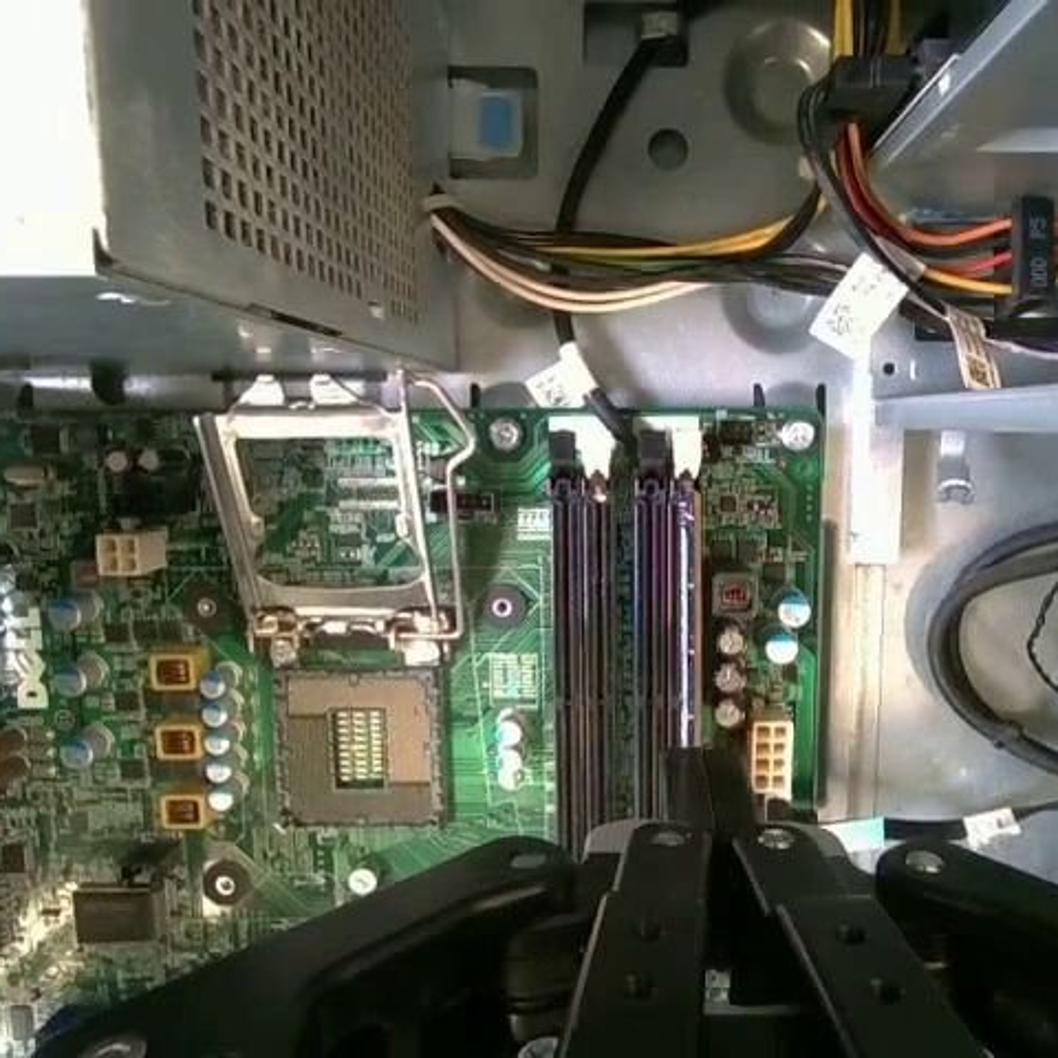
For the empty processor socket to be centred across the width of the image, it must move to the right.
For the empty processor socket to get to the ram, it must be dragged across the image to the right.
